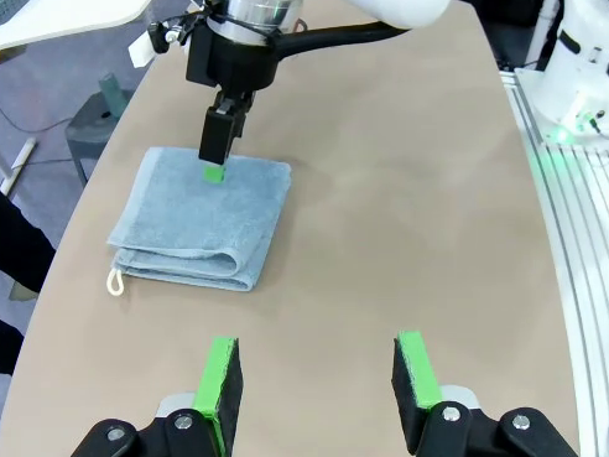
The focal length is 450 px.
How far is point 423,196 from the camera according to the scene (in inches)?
20.73

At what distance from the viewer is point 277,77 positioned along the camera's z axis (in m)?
0.679

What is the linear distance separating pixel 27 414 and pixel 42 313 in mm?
121

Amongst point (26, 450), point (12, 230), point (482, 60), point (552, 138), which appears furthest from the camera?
point (12, 230)

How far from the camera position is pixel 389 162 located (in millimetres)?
561

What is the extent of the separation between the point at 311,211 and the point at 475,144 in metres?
0.252

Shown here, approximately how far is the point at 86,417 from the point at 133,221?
0.242 meters

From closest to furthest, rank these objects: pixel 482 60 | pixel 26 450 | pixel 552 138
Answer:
pixel 26 450 → pixel 482 60 → pixel 552 138

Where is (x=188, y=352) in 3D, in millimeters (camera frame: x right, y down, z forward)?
(-116, 123, 426)

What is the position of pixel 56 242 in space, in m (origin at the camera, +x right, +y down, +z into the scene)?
(-1.012, 0.051, 1.641)

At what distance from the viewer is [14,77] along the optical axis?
7.996 feet

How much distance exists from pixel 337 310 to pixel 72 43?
298.4 centimetres

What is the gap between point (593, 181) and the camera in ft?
2.333

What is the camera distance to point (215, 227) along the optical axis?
512mm

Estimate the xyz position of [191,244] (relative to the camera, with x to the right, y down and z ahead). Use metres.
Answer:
(-0.129, 0.018, 0.501)

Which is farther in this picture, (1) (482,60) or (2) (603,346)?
(1) (482,60)

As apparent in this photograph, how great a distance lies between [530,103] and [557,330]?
57.7 cm

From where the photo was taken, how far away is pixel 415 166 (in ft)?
1.822

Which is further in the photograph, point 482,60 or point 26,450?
point 482,60

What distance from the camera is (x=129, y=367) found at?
41.8 cm

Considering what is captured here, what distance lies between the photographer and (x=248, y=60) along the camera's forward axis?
403 mm

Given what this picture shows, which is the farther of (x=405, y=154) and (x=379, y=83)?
(x=379, y=83)

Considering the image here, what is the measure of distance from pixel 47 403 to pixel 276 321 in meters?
0.264
